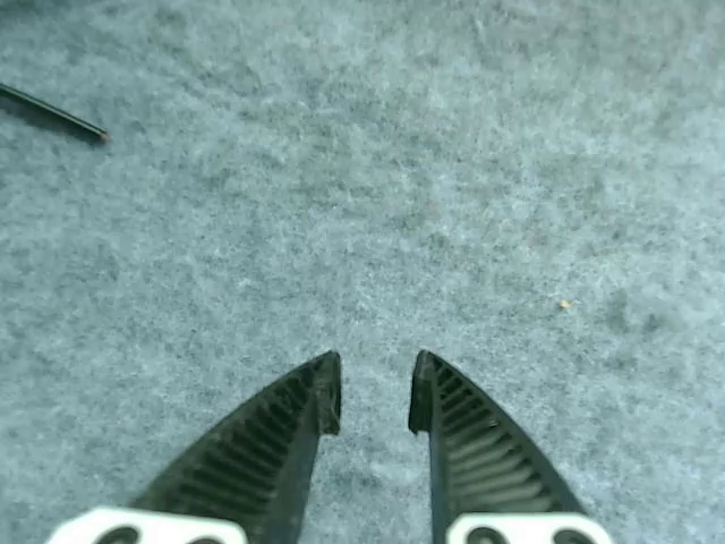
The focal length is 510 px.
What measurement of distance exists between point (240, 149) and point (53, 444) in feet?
0.325

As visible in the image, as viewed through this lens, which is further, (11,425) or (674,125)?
(674,125)

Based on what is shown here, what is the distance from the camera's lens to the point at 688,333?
161 millimetres

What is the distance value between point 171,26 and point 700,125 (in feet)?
0.558

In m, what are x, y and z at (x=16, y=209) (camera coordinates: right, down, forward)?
(-0.103, -0.018, 0.146)

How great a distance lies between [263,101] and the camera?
15.5 centimetres

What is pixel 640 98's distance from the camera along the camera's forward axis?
6.55 inches

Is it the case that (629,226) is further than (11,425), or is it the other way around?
(629,226)

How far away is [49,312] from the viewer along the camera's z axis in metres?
0.146

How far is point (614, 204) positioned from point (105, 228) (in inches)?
6.10

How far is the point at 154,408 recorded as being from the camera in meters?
0.146

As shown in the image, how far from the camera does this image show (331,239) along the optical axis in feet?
0.505

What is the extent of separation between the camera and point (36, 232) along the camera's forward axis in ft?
0.481

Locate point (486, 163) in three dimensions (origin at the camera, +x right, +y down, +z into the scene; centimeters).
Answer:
(3.5, -3.4, 16.0)

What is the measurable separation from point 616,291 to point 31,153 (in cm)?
18.0

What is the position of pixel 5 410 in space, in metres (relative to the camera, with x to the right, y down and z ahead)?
(-0.104, 0.038, 0.143)

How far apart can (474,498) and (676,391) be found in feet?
0.345

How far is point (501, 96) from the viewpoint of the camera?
0.162 metres

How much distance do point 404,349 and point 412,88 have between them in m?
0.081

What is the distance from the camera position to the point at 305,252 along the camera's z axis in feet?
0.502
